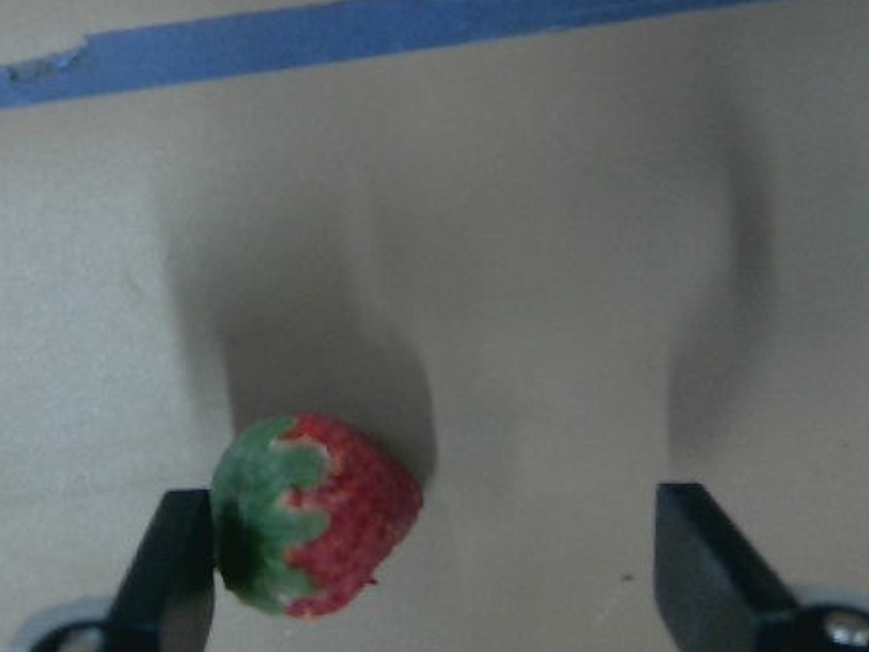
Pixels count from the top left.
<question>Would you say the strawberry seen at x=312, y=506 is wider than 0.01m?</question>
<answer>Yep.</answer>
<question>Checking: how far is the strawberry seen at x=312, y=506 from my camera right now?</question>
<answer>0.139m.</answer>
